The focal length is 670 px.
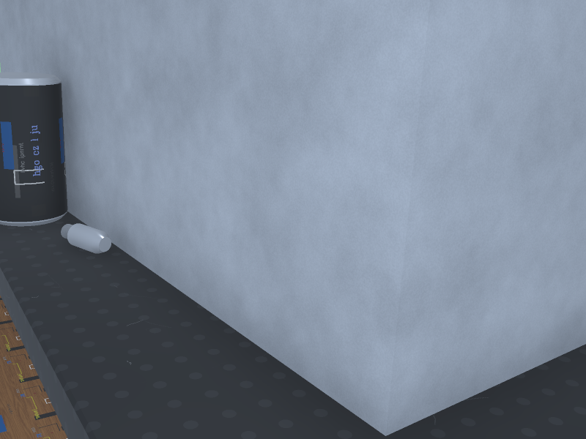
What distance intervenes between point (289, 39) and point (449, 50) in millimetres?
86

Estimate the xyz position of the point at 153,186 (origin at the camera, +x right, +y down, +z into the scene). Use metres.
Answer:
(-0.095, -0.023, 0.456)

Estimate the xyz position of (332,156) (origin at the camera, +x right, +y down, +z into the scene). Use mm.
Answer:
(18, -28, 302)

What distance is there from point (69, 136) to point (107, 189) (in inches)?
3.33

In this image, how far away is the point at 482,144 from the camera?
0.943ft

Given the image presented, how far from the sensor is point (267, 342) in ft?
1.21

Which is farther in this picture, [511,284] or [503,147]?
[511,284]

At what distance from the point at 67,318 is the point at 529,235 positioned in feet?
0.87

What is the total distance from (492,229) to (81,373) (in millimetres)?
215

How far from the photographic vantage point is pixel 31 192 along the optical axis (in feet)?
1.81

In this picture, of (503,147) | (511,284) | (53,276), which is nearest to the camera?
(503,147)

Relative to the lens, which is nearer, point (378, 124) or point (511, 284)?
point (378, 124)

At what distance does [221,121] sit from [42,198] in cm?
25.2

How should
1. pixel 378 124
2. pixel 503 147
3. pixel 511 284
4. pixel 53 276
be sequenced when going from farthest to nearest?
pixel 53 276 > pixel 511 284 > pixel 503 147 > pixel 378 124

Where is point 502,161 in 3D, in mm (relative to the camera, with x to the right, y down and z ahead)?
(94, -26, 300)

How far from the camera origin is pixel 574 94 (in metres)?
0.32

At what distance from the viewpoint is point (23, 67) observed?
65.4 centimetres

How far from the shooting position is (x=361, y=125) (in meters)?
0.28

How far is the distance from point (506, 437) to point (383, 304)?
0.09 m

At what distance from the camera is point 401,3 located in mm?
257

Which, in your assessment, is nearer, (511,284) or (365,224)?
(365,224)

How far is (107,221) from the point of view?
0.53 meters

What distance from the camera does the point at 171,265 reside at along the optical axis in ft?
1.48
